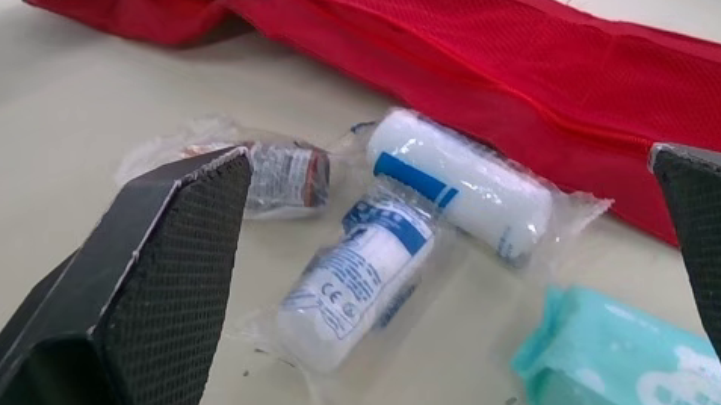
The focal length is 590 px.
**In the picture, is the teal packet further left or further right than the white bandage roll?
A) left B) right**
B

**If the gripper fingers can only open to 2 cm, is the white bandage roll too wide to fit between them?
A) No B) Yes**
B

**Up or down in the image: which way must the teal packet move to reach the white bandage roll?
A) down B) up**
B

